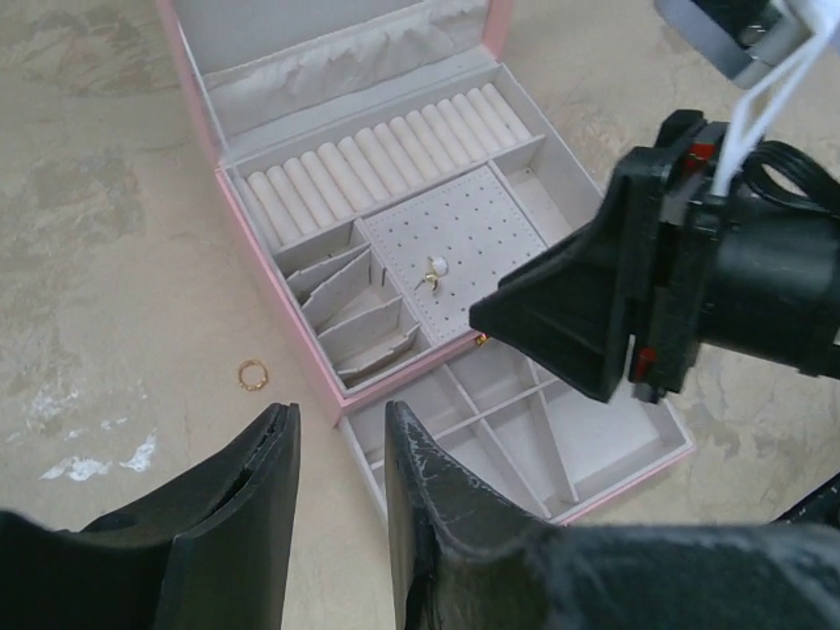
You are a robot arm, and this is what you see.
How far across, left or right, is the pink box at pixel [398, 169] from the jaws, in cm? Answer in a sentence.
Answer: I need to move sideways to line up with the pink box at pixel [398, 169], and the move is 2.7 cm to the right.
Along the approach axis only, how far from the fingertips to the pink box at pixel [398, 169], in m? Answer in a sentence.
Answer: The forward distance from the fingertips along the tool axis to the pink box at pixel [398, 169] is 0.257 m.
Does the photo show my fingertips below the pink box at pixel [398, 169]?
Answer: Yes.
